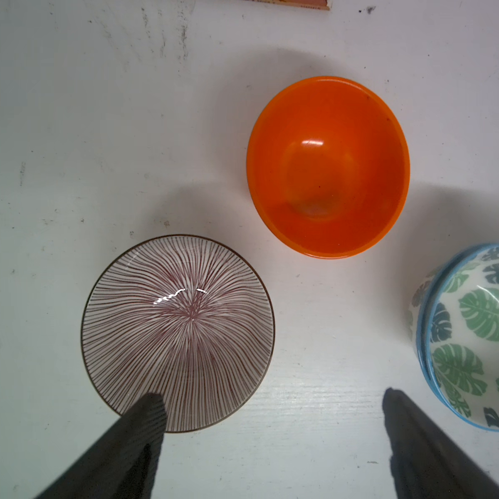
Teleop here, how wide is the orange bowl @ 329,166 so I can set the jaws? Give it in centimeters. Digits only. 11.1
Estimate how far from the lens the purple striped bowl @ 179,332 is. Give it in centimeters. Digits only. 21.4
